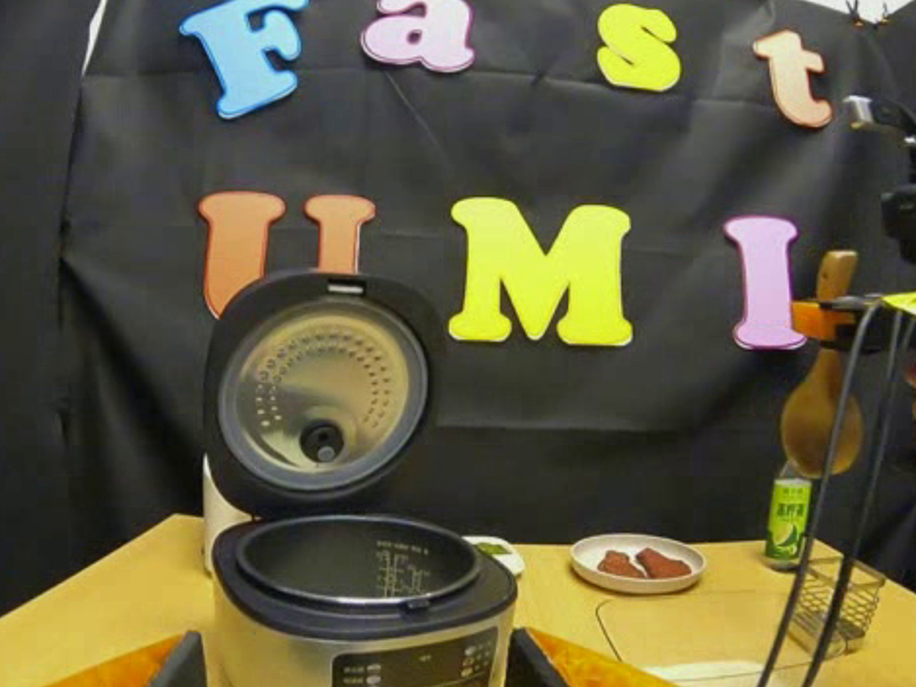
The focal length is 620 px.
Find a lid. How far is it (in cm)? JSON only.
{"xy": [325, 344], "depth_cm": 54.2}
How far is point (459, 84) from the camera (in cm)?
108.9
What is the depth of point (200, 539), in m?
0.88
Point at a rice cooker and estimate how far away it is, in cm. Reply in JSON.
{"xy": [358, 633], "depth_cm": 36.3}
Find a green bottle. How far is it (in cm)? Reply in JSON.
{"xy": [793, 490], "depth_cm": 75.5}
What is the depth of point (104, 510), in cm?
108.6
